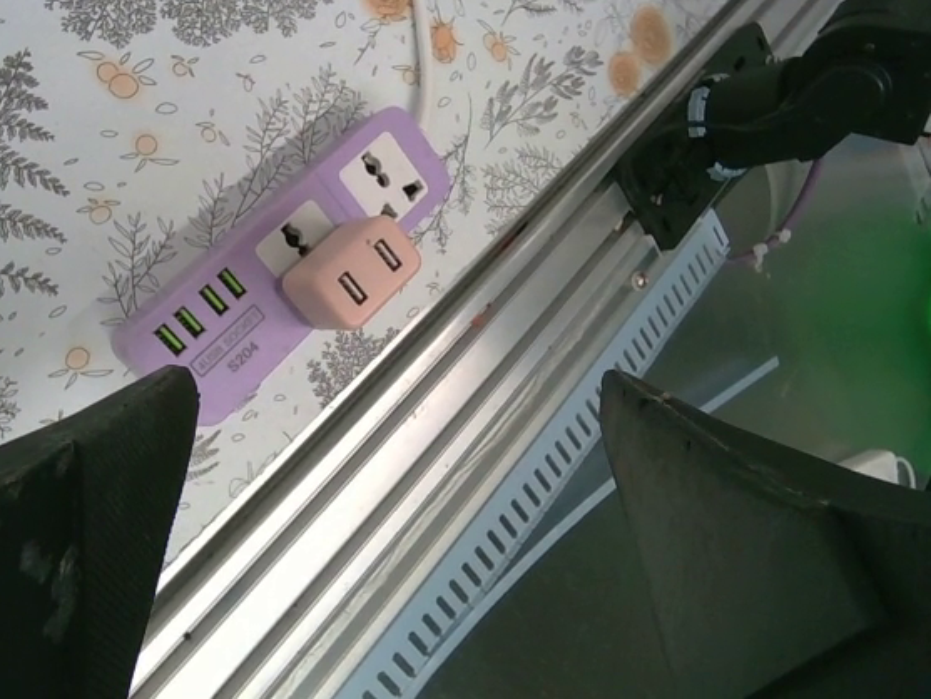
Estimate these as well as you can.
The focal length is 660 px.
Of the floral-printed table cover at (x=101, y=72) and the purple socket block at (x=246, y=340), the object closer to the gripper's fingertips is the purple socket block.
Carrying the pink plug to the floral-printed table cover at (x=101, y=72) means a horizontal move to the left in the frame.
The vertical direction in the picture that takes the floral-printed table cover at (x=101, y=72) to the pink plug is down.
